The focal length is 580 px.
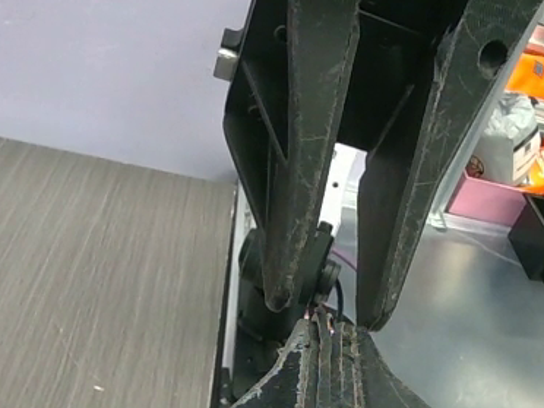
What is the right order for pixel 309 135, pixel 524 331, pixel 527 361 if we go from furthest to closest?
pixel 524 331 → pixel 527 361 → pixel 309 135

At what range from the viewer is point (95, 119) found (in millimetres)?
790

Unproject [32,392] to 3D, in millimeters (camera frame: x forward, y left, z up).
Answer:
(489, 198, -157)

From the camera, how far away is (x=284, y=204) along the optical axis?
152mm

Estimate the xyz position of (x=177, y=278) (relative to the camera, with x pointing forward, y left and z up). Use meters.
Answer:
(0.635, 0.101, -0.082)

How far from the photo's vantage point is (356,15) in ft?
0.479

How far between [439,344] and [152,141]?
459mm

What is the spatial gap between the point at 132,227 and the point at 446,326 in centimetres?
38.8

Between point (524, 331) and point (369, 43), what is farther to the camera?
point (524, 331)

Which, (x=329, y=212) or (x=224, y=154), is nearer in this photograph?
(x=329, y=212)

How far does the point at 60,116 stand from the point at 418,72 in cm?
69.5

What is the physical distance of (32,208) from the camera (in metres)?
0.677

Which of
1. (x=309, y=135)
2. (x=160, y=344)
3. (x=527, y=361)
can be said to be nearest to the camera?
(x=309, y=135)

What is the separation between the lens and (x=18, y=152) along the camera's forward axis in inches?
29.73

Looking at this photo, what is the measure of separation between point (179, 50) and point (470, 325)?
0.490 m

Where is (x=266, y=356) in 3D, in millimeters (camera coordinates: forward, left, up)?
(560, 5, -150)

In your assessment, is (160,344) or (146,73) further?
(146,73)

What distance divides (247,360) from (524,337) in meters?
0.359

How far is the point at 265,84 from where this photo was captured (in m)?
0.181

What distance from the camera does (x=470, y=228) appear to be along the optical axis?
2.777 feet

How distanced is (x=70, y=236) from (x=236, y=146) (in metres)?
0.513

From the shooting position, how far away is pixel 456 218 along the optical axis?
856mm

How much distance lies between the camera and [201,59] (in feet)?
2.446
